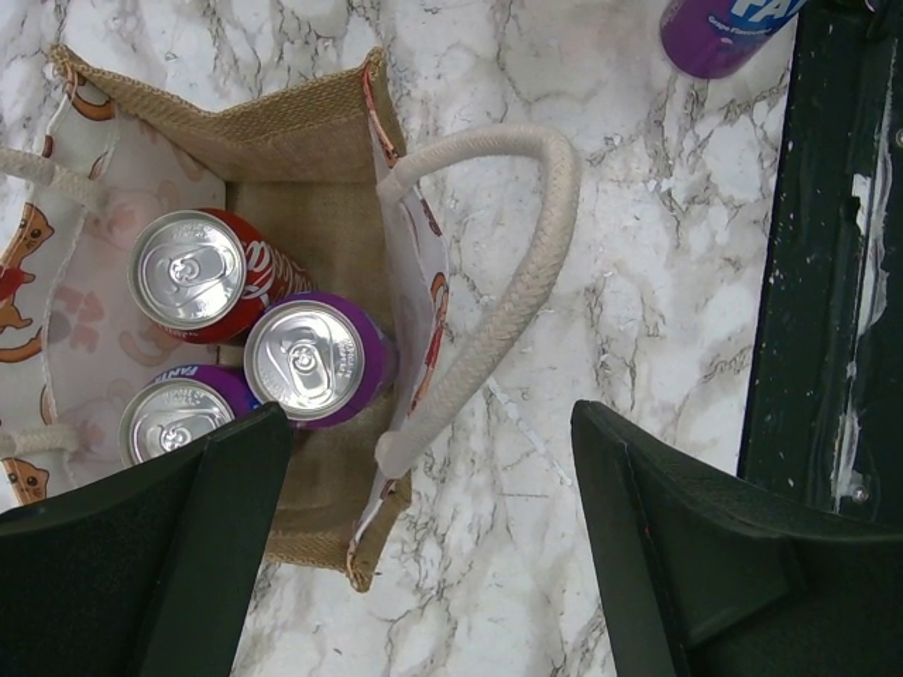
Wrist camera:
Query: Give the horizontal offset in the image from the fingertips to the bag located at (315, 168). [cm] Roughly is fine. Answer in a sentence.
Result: Compared with the fingertips, the bag located at (315, 168) sits off to the side by 7 cm left.
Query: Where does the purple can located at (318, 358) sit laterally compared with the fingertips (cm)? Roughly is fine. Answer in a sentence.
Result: Measured sideways from the fingers, the position of the purple can located at (318, 358) is 5 cm left.
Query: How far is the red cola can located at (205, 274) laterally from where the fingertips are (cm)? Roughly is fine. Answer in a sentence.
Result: The left/right displacement of the red cola can located at (205, 274) relative to the tool tip is 10 cm left.
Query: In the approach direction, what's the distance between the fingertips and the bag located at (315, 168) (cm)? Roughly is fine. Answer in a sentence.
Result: The remaining forward travel before the fingers are even with the bag located at (315, 168) is 18 cm.
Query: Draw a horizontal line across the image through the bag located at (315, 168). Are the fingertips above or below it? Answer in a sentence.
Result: In the image, the fingertips are below the bag located at (315, 168).
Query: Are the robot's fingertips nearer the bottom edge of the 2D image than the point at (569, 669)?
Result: No.
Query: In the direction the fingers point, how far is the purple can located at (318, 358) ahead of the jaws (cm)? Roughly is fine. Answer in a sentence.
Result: Along the gripper's pointing direction, the purple can located at (318, 358) lies ahead of the fingertips by 7 cm.
